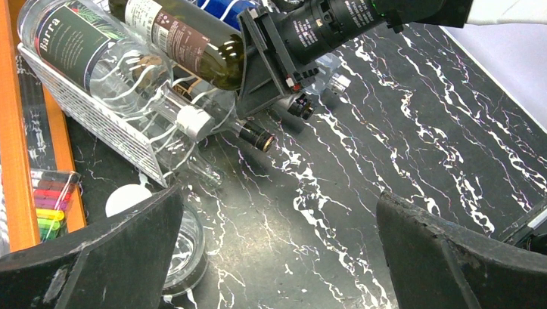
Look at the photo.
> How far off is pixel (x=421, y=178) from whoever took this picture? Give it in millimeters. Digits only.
550
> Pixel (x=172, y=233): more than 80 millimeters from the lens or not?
yes
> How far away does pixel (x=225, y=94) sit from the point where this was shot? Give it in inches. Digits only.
18.2
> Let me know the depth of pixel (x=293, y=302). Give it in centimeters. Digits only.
43.5
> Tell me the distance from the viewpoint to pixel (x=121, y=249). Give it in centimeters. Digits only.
9.5
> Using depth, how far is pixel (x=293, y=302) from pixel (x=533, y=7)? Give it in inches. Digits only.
15.9
